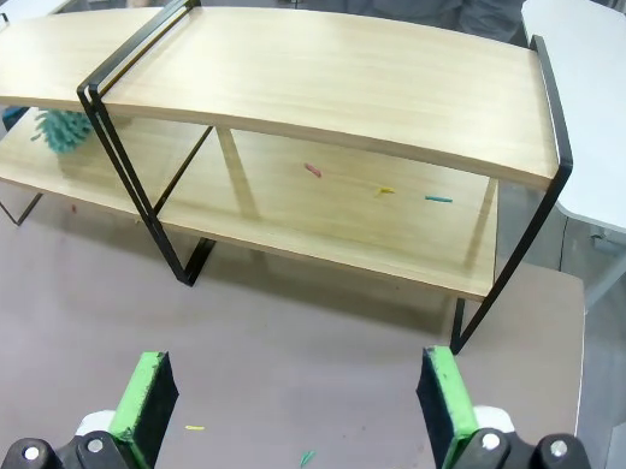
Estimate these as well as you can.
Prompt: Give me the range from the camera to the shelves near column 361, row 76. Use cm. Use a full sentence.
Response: Relative to the camera, the shelves near column 361, row 76 sits at a depth of 35.6 cm.

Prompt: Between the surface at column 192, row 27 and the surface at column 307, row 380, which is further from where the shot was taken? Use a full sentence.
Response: Between the surface at column 307, row 380 and the surface at column 192, row 27, the greater distance from the camera belongs to the surface at column 307, row 380.

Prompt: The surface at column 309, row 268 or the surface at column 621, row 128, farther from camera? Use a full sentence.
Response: Between the surface at column 309, row 268 and the surface at column 621, row 128, the greater distance from the camera belongs to the surface at column 621, row 128.

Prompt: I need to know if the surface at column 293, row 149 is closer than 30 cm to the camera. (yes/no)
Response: no

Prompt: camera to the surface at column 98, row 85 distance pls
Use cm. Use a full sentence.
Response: Looking through the camera, the surface at column 98, row 85 is about 35.1 cm away.

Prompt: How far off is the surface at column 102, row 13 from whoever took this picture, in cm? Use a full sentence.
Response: From the lens, the surface at column 102, row 13 is about 49.1 cm away.

